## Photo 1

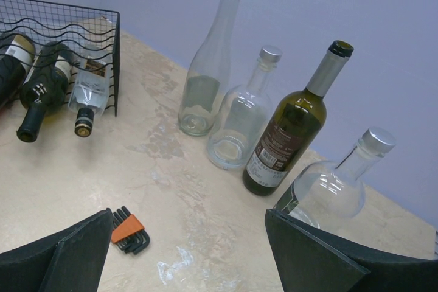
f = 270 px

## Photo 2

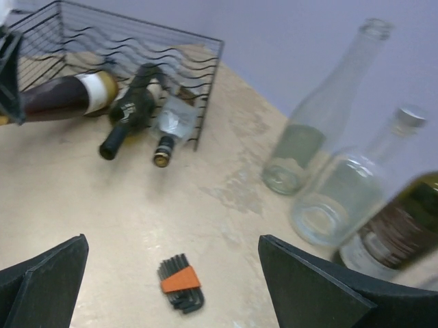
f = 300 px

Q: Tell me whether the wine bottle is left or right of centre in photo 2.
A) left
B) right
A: B)
